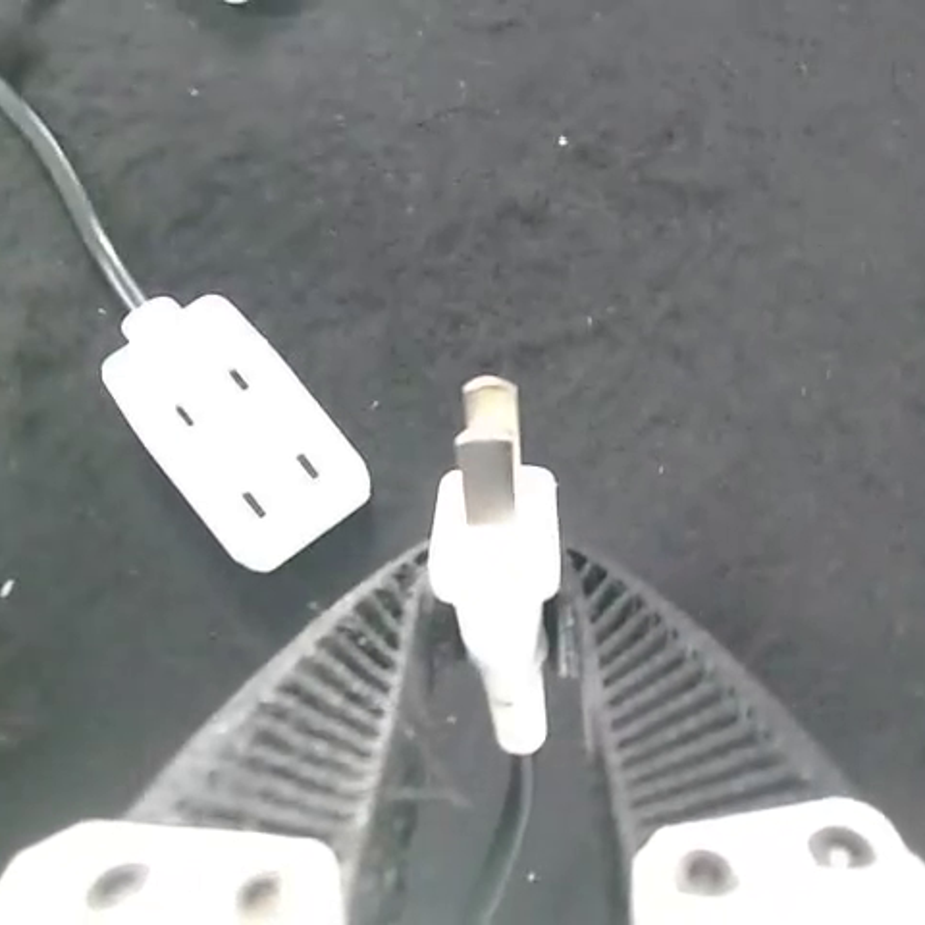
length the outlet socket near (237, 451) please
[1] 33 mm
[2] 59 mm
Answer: [2]
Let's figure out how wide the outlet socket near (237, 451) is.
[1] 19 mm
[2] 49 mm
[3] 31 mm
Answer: [3]
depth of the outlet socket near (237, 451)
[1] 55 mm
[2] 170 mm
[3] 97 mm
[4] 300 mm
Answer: [2]
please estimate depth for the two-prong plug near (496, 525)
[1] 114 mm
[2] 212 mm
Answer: [1]
